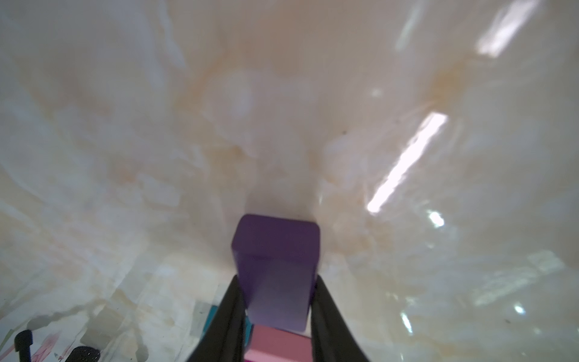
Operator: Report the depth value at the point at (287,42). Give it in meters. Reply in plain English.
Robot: From the lens, the point at (287,42) is about 0.044 m away.
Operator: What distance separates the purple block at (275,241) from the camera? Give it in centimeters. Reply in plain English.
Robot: The camera is separated from the purple block at (275,241) by 6.7 cm.
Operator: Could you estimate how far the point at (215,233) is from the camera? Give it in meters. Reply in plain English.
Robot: Measured from the camera, the point at (215,233) is 0.088 m away.
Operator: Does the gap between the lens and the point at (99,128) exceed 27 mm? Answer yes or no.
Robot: Yes.
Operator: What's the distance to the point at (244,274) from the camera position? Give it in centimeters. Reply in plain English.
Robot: The camera is separated from the point at (244,274) by 7.1 cm.
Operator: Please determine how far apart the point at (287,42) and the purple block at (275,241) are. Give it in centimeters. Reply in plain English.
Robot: The distance separating the point at (287,42) and the purple block at (275,241) is roughly 5.3 cm.
